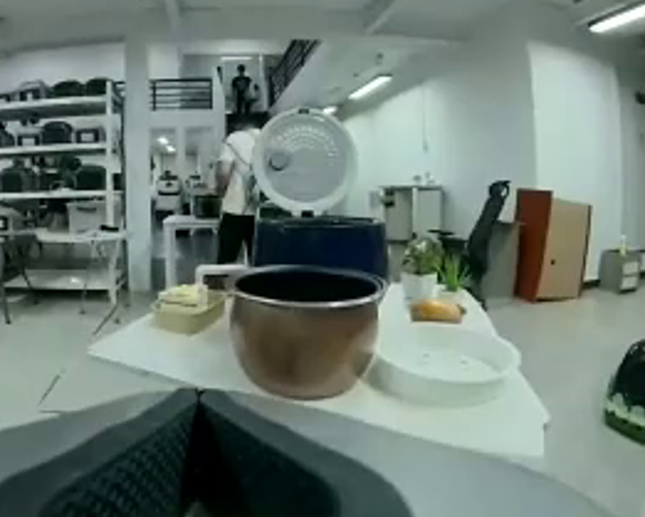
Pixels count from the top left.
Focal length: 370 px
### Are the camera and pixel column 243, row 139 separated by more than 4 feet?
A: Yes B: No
A

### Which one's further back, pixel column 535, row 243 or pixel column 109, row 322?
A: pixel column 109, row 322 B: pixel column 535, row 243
B

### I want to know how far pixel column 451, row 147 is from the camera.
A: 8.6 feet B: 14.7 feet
B

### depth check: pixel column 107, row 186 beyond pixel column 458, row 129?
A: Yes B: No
B

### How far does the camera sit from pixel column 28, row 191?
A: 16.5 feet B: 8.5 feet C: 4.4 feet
B

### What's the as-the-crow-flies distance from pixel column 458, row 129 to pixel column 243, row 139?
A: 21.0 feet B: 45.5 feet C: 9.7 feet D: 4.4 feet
C

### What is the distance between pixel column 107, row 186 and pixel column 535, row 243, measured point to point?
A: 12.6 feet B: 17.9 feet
A

